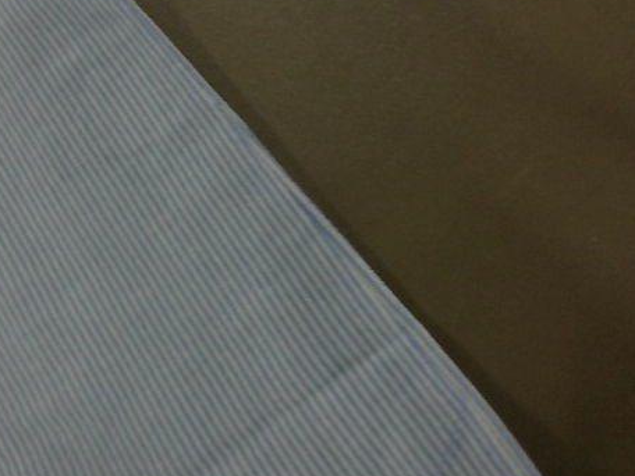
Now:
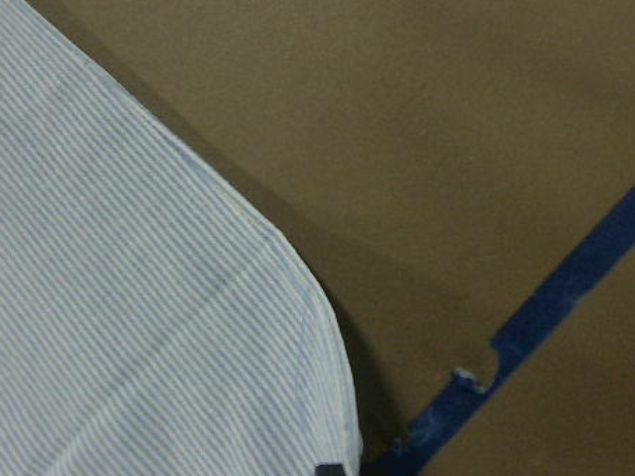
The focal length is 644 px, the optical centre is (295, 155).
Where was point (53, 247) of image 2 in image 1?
[150, 298]
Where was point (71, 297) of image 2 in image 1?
[163, 358]
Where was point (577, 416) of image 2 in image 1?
out of view
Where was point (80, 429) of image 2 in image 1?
out of view
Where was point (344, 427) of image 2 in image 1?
out of view
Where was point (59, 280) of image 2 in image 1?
[152, 336]
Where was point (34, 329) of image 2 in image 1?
[116, 386]
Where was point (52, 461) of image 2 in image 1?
out of view
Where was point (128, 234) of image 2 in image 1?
[237, 298]
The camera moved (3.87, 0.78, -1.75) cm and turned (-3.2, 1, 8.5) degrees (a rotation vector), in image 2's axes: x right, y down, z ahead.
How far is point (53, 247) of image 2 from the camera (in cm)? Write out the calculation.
Match in image 1: (150, 298)
Lens distortion: small
Without the rotation = (150, 298) rotated by (3.2, -1, -8.5) degrees = (160, 282)
Parallax in x = 160 - 53 = 107 px
Pixels from centre = 160 - 295 = -135 px
Depth = (focal length × move right - pixels from centre × move ahead) / parallax = (644 × 3.87 - (-135) × (-1.75)) / 107 = (2492.28 - 236.25) / 107 = 2256.03 / 107 = 21.1 cm
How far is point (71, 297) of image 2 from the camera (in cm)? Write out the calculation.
Match in image 1: (163, 358)
Lens distortion: small
Without the rotation = (163, 358) rotated by (3.2, -1, -8.5) degrees = (182, 338)
Parallax in x = 182 - 71 = 111 px
Pixels from centre = 182 - 295 = -113 px
Depth = (focal length × move right - pixels from centre × move ahead) / parallax = (644 × 3.87 - (-113) × (-1.75)) / 111 = (2492.28 - 197.75) / 111 = 2294.53 / 111 = 20.7 cm
